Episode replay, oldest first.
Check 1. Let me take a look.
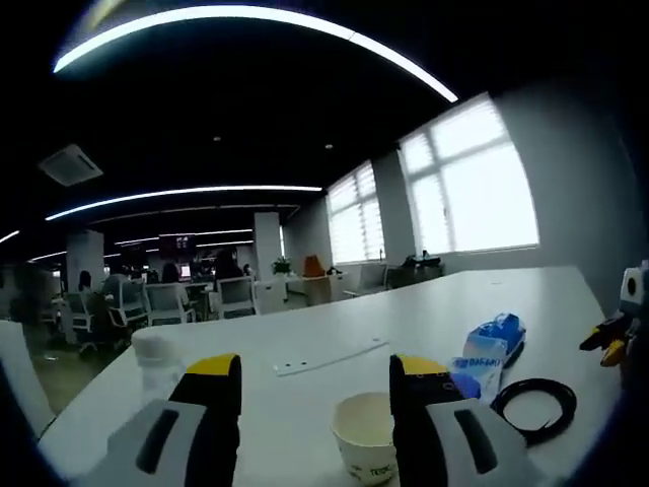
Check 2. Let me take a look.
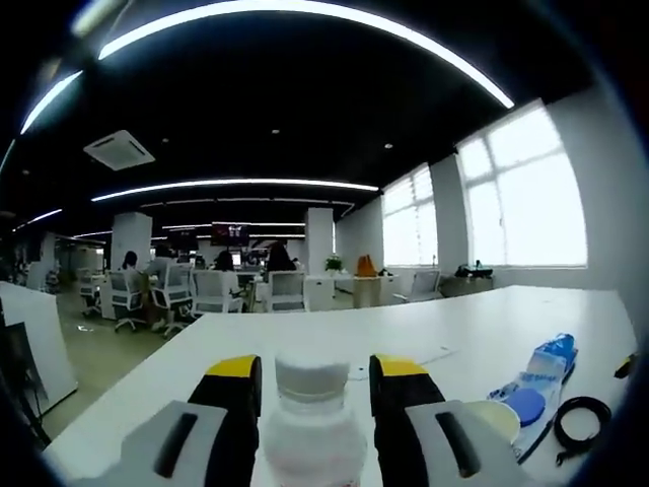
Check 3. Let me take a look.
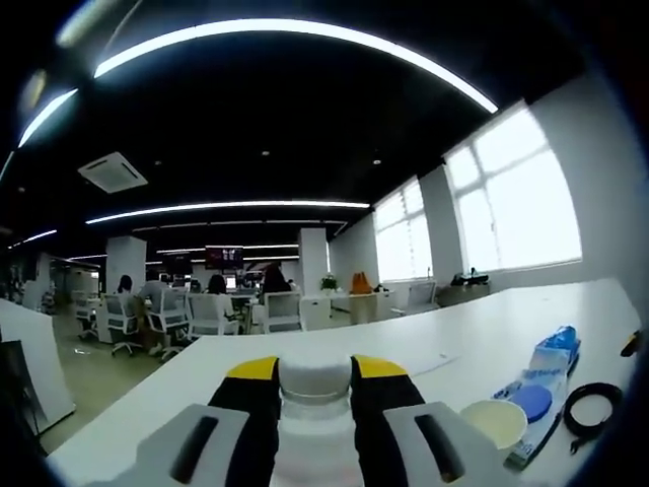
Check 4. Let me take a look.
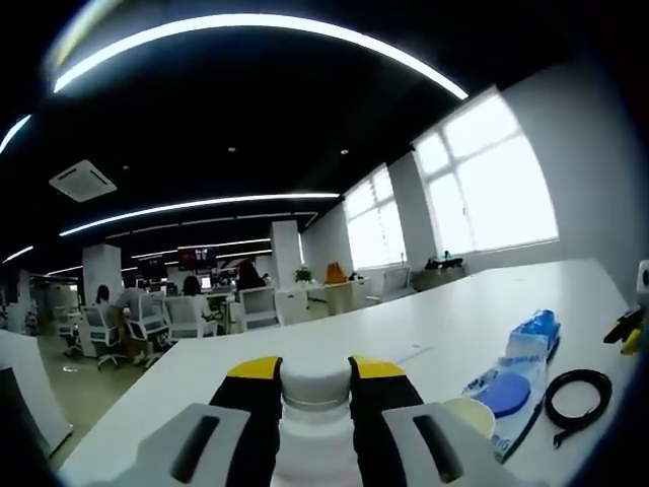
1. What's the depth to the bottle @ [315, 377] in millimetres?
82
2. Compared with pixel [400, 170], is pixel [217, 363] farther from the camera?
no
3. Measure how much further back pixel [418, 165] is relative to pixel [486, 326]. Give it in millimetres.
2384
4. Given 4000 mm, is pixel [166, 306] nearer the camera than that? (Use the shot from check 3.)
yes
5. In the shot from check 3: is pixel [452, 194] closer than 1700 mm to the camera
no
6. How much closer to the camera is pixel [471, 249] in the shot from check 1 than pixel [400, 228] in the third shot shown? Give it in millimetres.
2090
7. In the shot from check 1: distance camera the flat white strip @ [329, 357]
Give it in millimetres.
450
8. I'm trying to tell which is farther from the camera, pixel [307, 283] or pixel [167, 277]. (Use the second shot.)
pixel [307, 283]
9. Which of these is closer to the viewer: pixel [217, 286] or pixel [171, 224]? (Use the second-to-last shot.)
pixel [217, 286]
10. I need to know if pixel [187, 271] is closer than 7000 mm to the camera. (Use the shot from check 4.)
yes
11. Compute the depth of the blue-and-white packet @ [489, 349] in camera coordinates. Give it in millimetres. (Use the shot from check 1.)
264
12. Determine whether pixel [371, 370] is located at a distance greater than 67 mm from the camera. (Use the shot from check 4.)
yes
